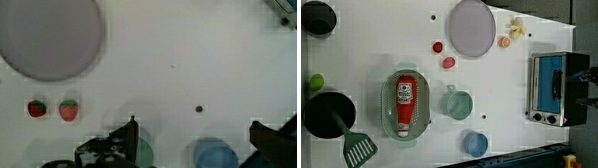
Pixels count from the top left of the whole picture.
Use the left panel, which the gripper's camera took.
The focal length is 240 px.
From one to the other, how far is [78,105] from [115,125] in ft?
0.29

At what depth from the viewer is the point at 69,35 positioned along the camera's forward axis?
17.81 inches

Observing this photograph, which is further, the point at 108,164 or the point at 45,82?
the point at 45,82

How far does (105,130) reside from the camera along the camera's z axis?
1.659 feet

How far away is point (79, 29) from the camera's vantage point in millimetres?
451

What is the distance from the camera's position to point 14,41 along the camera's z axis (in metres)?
0.45

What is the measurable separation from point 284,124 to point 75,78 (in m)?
0.46

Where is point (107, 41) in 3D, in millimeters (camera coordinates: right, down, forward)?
(-84, -86, 479)

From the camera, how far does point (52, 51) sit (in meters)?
0.46

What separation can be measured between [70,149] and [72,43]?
225 millimetres

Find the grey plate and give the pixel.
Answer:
(44,35)

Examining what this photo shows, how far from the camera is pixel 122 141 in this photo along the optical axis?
0.403ft

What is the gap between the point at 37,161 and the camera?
0.50 m

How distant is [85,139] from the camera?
1.647ft

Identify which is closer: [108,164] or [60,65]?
[108,164]

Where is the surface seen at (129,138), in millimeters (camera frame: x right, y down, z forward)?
(-10, 29, 124)

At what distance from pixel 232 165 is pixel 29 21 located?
19.31 inches
